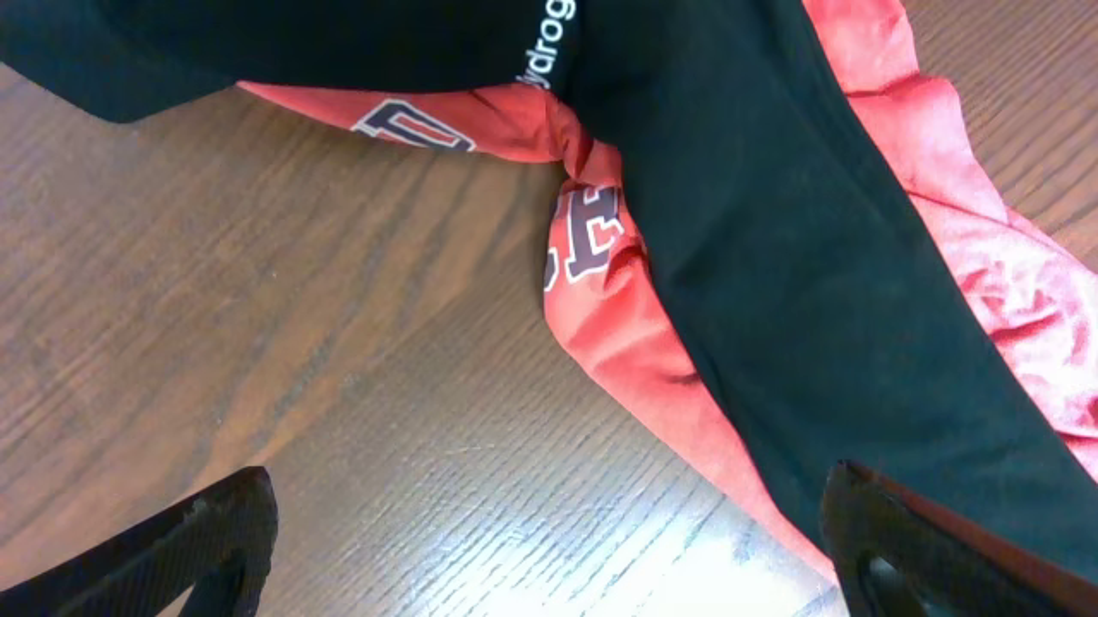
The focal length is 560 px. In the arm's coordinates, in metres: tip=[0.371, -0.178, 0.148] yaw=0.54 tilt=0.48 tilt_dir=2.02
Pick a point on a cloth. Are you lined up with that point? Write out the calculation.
Cloth: pixel (1026, 288)
Spot straight below the gripper: (529, 401)
Offset right in the image ≈ 0.225 m
Offset up in the image ≈ 0.051 m
Image right, in the arm's axes = (cos(yaw), sin(yaw)) = (cos(0.54), sin(0.54)) = (0.858, 0.514)
Image up, in the arm's axes = (-sin(yaw), cos(yaw)) = (-0.514, 0.858)
Move = offset right × image right + offset up × image up = 0.225 × (0.858, 0.514) + 0.051 × (-0.514, 0.858) = (0.167, 0.159) m
Target = tip + move = (0.371, -0.178) + (0.167, 0.159) = (0.538, -0.019) m
Length of the move = √(0.167² + 0.159²) = 0.231 m
Lined up (within 0.02 m)? 0.231 ≥ 0.02, so no
